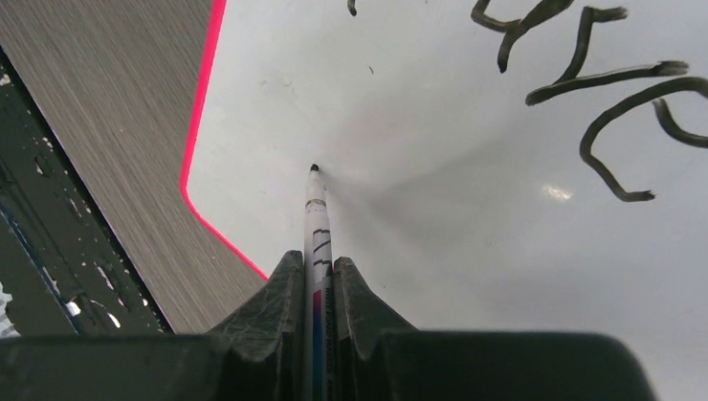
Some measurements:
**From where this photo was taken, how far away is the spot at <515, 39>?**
4.7 inches

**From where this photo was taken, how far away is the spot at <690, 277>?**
5.2 inches

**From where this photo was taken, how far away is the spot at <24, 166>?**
11.7 inches

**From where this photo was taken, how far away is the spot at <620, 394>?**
1.3 inches

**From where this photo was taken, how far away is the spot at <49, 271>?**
11.9 inches

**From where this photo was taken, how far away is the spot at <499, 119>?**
5.3 inches

